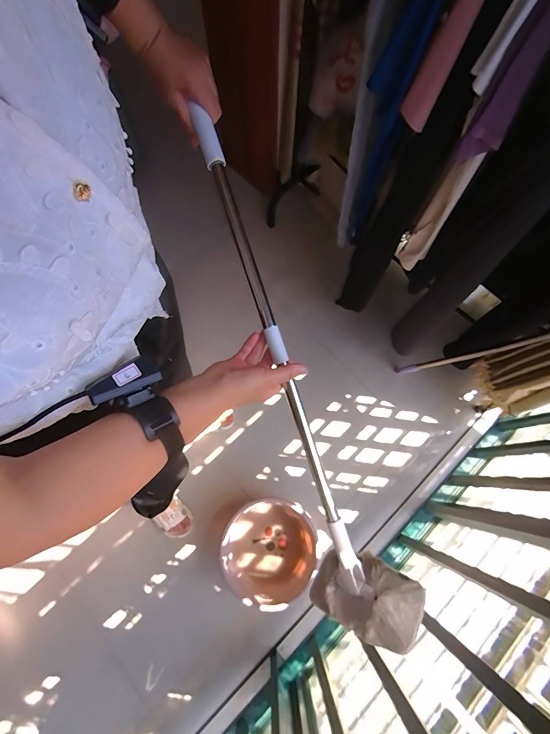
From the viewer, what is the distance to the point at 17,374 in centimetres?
17.7

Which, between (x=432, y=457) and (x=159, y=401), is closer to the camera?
(x=159, y=401)

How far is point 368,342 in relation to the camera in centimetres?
141.6

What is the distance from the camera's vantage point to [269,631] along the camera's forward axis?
1076mm

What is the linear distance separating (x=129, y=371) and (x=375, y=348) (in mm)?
1215

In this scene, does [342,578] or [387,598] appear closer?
[387,598]

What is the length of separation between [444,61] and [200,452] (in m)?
1.18

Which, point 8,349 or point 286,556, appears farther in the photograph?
point 286,556

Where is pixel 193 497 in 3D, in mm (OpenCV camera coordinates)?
(-280, 444, 1127)

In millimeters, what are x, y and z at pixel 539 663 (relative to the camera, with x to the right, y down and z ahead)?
(808, 906, 1010)

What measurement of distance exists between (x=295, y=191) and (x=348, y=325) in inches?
24.39

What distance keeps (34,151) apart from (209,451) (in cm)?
111.7

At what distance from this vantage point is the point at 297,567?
103.1 centimetres

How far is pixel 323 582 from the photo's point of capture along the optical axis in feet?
1.65

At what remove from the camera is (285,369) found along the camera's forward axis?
0.41 meters

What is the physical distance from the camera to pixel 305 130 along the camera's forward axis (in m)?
1.23

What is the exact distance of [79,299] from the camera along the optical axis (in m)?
0.20

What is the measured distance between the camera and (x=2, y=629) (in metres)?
1.00

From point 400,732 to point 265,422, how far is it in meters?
1.09

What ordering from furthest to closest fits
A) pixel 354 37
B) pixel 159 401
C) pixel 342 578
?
pixel 354 37 → pixel 342 578 → pixel 159 401

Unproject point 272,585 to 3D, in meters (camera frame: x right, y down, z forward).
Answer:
(-0.008, 0.692, 1.047)

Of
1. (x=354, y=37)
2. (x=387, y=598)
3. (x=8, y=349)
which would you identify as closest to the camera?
(x=8, y=349)

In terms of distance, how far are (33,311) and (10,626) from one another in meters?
1.35
